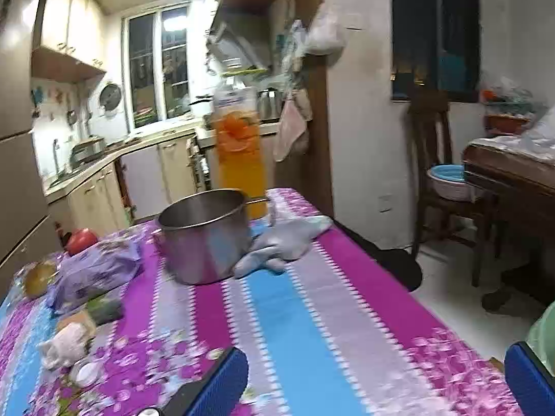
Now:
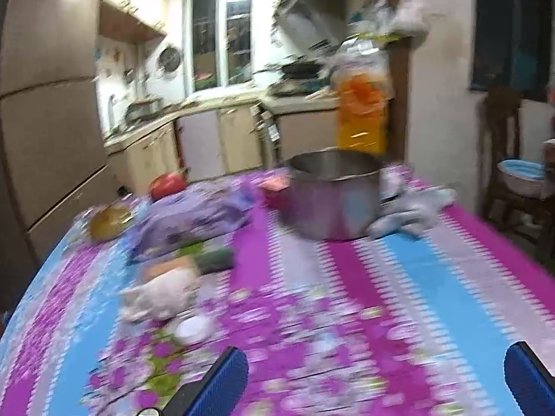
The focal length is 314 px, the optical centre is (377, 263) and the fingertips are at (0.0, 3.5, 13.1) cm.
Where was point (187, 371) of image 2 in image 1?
[81, 408]
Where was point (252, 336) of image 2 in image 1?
[125, 378]
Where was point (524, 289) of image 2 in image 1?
[378, 317]
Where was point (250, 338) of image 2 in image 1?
[124, 380]
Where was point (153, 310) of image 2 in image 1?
[60, 359]
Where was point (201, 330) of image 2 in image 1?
[91, 375]
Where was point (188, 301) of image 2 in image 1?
[85, 350]
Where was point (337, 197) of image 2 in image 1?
[202, 242]
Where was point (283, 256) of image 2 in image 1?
[159, 303]
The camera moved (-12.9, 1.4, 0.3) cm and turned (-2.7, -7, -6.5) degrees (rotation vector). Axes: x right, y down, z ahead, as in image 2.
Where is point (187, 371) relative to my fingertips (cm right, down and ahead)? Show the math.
Same point in image 1: (81, 408)
Lens distortion: too large to triangulate
Estimated depth ≈ 22.0 cm
Right of the camera ≈ -16.2 cm
Down from the camera ≈ 9.2 cm
From the fingertips = (right, down, depth) - fingertips = (-16.2, 9.2, 22.0) - (0.0, 3.5, 13.1) = (-16.2, 5.7, 8.9) cm
Between the fingers? no
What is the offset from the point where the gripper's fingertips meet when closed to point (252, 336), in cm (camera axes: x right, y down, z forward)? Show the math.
Same point in image 1: (125, 378)
Lens distortion: too large to triangulate
Estimated depth ≈ 26.1 cm
Right of the camera ≈ -11.3 cm
Down from the camera ≈ 6.5 cm
From the fingertips = (right, down, depth) - fingertips = (-11.3, 6.5, 26.1) - (0.0, 3.5, 13.1) = (-11.3, 3.0, 13.0) cm
Between the fingers? no
